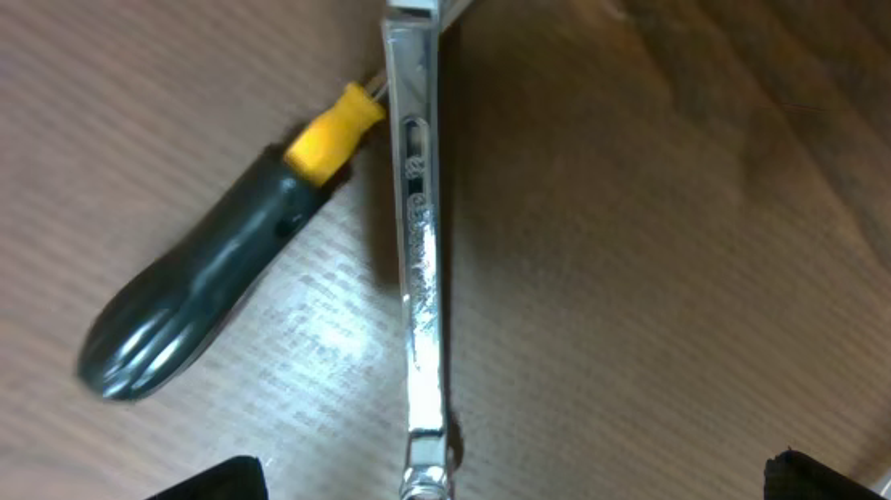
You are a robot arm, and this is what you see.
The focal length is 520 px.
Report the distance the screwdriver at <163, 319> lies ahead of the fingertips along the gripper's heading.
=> 39 millimeters or so.
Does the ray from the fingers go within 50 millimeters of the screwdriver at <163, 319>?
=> Nope.
